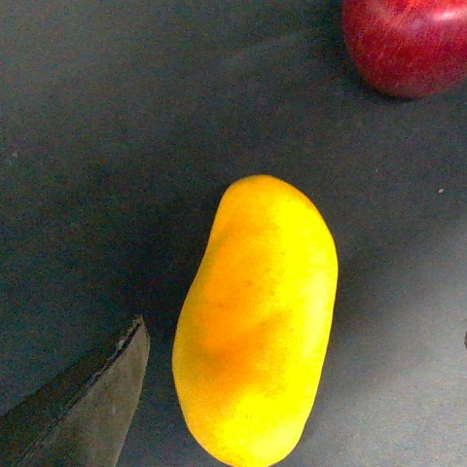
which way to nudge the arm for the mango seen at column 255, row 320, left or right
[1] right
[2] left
[2]
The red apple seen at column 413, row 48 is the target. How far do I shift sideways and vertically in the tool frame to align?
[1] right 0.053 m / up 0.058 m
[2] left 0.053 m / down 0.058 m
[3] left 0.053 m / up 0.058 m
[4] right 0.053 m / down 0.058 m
[1]
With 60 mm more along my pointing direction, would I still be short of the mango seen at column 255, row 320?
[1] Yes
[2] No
[2]
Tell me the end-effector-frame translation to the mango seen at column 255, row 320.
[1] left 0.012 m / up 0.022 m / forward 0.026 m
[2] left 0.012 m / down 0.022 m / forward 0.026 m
[2]
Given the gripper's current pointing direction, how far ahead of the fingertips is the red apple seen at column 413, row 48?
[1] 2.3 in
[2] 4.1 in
[2]
